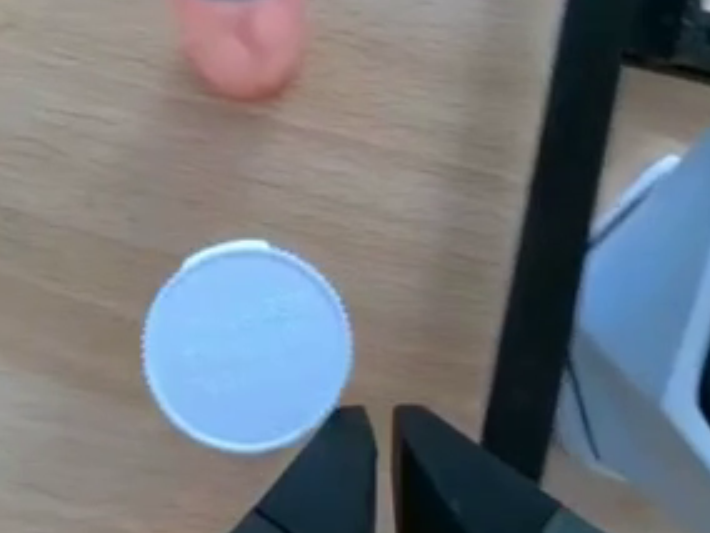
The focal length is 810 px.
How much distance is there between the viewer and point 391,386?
0.163 meters

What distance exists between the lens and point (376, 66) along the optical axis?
0.170 metres

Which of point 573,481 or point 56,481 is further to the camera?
point 573,481

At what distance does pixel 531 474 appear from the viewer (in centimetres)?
13.2

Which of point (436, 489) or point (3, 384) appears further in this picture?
point (3, 384)

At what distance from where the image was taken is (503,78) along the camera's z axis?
0.565 feet

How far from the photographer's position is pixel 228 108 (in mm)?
168

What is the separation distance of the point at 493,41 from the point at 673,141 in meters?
0.178

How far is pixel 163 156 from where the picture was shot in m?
0.166

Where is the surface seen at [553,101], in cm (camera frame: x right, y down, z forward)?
(3.3, -2.8, 13.9)

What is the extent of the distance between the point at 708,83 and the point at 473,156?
201 mm

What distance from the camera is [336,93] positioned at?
0.169 metres

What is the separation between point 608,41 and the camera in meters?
0.139

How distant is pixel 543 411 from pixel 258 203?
7.1 cm

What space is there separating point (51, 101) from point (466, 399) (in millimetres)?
104

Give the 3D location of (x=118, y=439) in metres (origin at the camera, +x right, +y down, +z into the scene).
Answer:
(-0.047, 0.034, 0.158)

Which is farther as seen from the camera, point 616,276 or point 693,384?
point 616,276

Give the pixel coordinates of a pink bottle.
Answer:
(246, 349)
